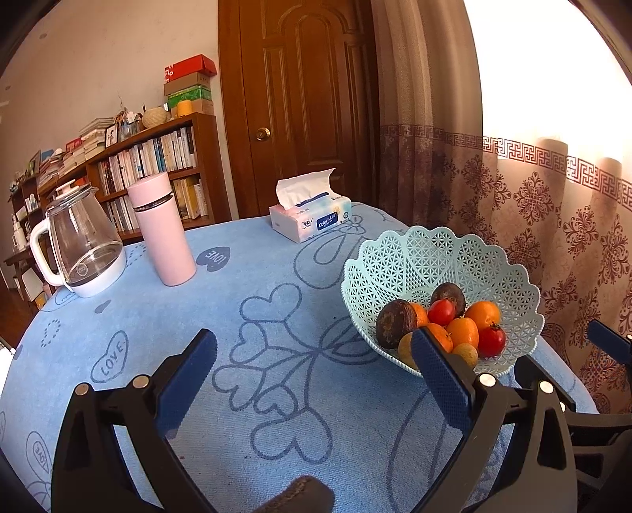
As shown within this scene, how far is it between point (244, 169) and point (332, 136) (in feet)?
1.618

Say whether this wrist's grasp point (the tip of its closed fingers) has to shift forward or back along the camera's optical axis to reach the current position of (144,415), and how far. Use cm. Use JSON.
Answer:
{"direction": "back", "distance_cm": 8.5}

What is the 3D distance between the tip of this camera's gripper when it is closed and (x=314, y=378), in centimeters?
9.1

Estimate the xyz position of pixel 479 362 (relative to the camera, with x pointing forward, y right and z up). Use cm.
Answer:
(16.7, 14.9, -9.1)

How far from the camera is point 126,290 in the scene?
1.013 feet

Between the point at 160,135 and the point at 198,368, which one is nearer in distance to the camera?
the point at 198,368

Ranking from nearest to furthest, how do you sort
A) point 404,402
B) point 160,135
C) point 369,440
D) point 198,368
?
point 198,368
point 369,440
point 404,402
point 160,135

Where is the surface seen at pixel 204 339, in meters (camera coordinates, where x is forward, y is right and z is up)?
(0.092, -0.046, -0.033)

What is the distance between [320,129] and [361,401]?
4.022 feet

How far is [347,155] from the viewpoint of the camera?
118.1cm

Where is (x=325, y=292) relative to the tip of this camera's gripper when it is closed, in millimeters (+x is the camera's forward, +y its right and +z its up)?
(158, 15, -4)

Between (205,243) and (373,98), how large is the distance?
112.0 cm

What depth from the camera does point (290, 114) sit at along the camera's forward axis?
1066 millimetres

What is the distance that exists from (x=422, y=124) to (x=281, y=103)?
2.337ft

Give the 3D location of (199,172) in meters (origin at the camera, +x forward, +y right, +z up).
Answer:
(0.981, -0.525, 0.407)

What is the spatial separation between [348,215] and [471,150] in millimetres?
625

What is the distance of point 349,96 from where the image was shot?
102.7cm

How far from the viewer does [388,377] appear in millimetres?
186

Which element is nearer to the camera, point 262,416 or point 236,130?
point 262,416

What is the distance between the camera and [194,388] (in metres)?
0.078

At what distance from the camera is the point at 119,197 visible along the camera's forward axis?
1.043 meters

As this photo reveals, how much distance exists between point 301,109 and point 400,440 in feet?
4.244

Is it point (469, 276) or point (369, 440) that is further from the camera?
point (469, 276)

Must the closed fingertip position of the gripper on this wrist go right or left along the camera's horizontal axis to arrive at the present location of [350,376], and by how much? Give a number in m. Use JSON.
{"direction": "right", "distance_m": 0.032}

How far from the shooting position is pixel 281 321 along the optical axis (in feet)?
0.830

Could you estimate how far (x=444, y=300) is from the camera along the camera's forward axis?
202 millimetres

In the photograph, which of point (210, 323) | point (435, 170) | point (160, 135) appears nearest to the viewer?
point (210, 323)
